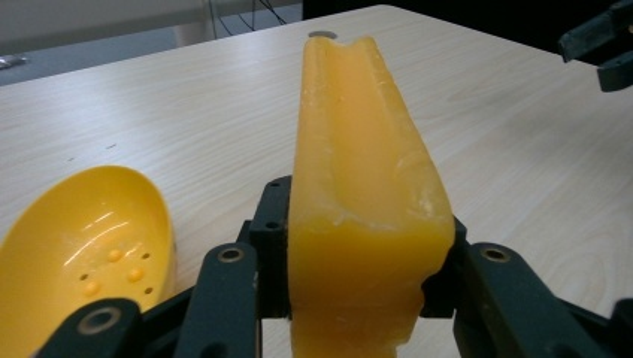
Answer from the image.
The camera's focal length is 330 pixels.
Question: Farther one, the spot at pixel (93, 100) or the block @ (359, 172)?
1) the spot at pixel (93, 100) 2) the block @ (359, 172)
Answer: 1

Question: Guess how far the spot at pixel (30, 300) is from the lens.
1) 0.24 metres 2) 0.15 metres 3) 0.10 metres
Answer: 2

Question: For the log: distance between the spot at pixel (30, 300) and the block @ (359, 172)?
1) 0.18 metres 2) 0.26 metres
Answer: 1

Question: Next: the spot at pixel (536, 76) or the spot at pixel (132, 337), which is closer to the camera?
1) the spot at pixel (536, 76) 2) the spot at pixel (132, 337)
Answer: 2

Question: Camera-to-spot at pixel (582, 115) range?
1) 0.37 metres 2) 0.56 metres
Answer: 1

